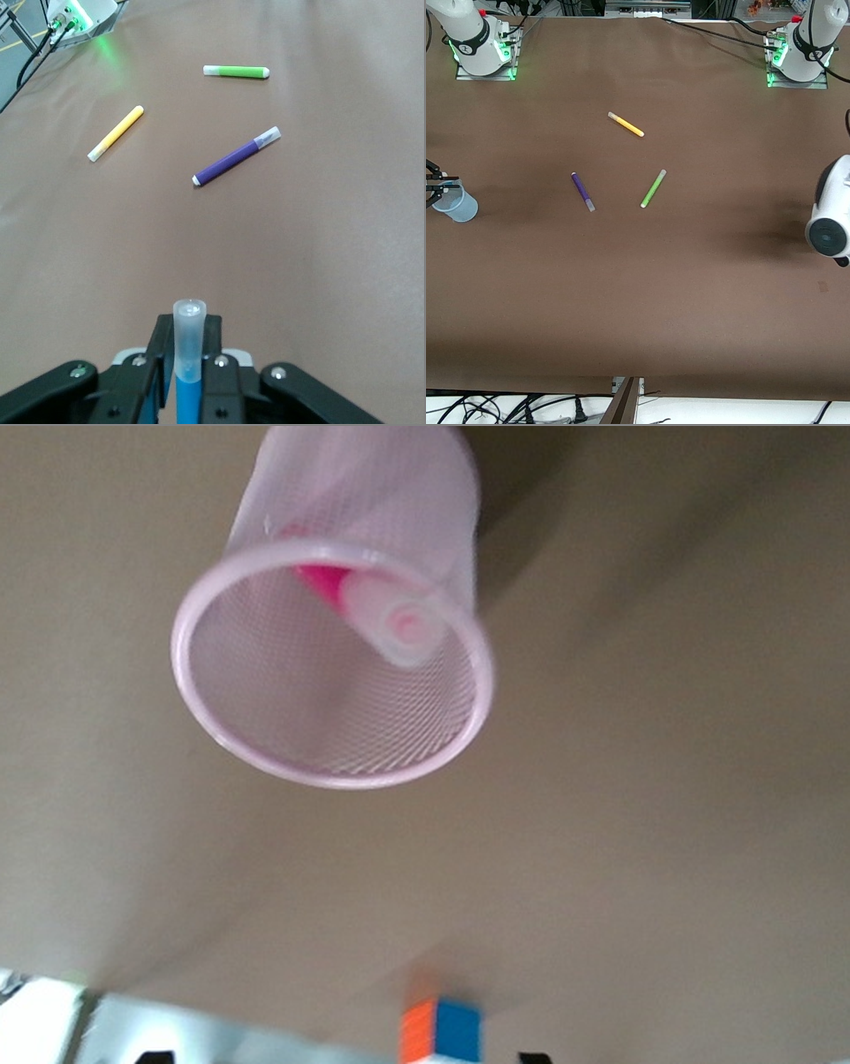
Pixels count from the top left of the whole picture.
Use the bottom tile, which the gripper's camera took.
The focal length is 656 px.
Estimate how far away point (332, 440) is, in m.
0.185
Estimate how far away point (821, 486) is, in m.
0.221
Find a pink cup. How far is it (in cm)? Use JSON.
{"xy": [336, 634], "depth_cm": 24.0}
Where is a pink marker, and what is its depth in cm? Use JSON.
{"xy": [376, 610], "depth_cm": 20.3}
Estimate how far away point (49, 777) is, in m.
0.391
